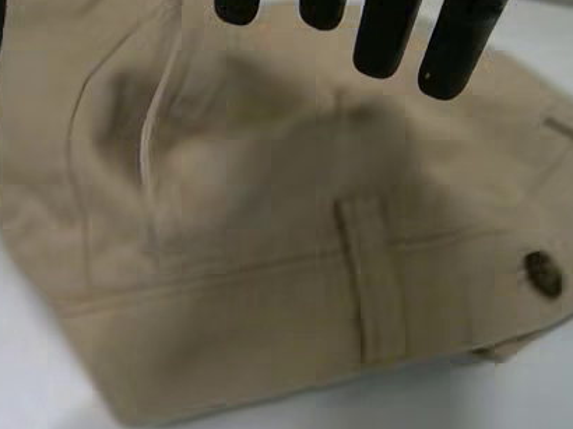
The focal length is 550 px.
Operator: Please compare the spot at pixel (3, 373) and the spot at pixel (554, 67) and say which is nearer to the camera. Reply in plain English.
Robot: I'd say the spot at pixel (3, 373).
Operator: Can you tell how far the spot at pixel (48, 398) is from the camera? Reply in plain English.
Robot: Depth: 17.3 centimetres.
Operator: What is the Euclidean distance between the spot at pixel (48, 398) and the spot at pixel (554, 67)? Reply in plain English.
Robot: Around 47.3 centimetres.
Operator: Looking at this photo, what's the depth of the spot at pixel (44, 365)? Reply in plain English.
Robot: The depth is 18.2 centimetres.
